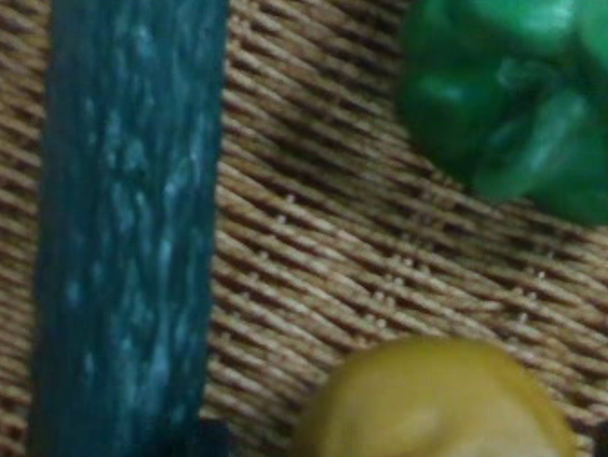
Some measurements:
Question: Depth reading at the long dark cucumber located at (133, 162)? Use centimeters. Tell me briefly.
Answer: 20.1 cm, roughly.

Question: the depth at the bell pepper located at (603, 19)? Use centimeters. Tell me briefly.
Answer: About 19.2 cm from the camera.

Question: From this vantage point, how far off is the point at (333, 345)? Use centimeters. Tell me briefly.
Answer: Depth: 24.0 cm.

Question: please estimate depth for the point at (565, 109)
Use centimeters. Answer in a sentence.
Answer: The depth is 20.3 cm.

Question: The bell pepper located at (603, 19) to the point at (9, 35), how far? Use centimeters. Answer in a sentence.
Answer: It comes to 13.7 cm.

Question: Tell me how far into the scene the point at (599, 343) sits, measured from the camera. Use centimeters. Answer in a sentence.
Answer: It's 23.8 cm away.

